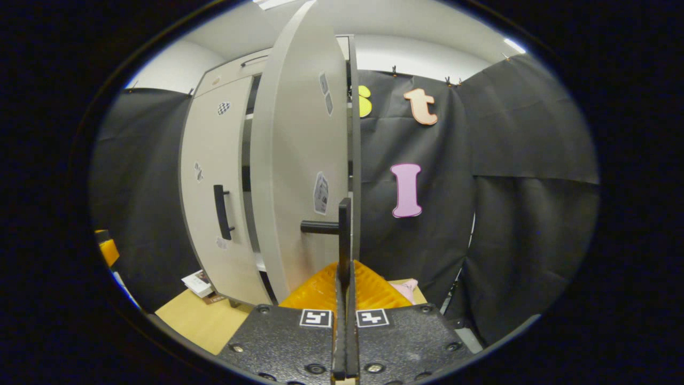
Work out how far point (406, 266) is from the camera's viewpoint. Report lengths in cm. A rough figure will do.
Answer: ~89 centimetres.
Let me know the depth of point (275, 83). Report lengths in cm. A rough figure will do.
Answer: ~8 centimetres.
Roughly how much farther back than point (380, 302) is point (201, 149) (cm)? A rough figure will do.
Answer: ~25 centimetres.
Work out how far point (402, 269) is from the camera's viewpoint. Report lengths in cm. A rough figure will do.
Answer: ~90 centimetres.
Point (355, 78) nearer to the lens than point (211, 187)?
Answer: Yep.
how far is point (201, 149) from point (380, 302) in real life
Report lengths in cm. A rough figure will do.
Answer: ~51 centimetres.
